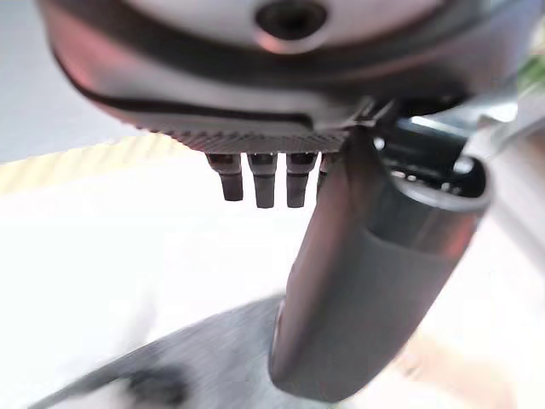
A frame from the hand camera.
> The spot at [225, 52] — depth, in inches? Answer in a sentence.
The range from the camera to the spot at [225, 52] is 1.8in.
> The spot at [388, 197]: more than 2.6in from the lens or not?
no
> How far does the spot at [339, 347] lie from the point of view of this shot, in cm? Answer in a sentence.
In this image, the depth of the spot at [339, 347] is roughly 7.2cm.
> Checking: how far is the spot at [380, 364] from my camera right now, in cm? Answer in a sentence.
In camera coordinates, the spot at [380, 364] has a depth of 7.2cm.
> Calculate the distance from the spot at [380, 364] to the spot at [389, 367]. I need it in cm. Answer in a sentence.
The spot at [389, 367] lies at a distance from the spot at [380, 364] of about 28.4cm.
